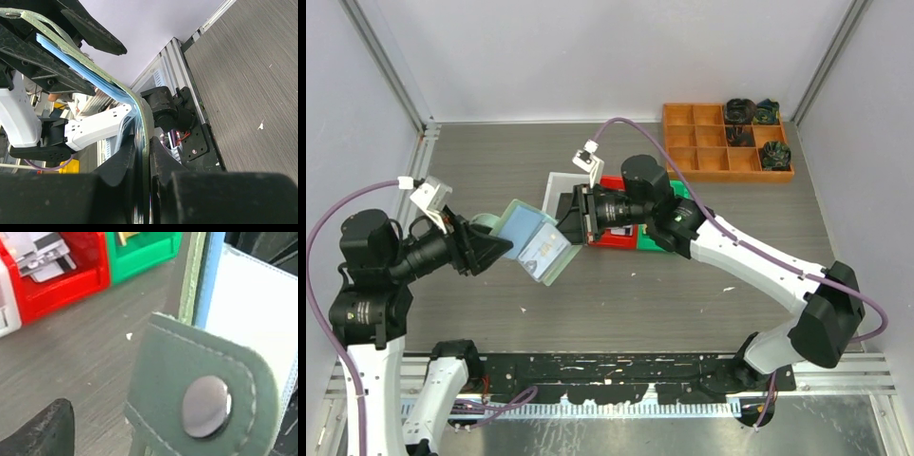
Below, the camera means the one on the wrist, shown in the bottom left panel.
**In this picture, how far from the camera is the white card at (259, 313)? (Unit: inches)**
8

**Where along the depth axis is the spot at pixel (254, 443), counting from the camera? (Unit: inches)**
3

**From where the camera is, is the spot at pixel (124, 385) the more distant one compared to the spot at pixel (260, 448)?**
Yes

**How far from the white card at (259, 313) is the spot at pixel (20, 289)? (Unit: inches)**
13

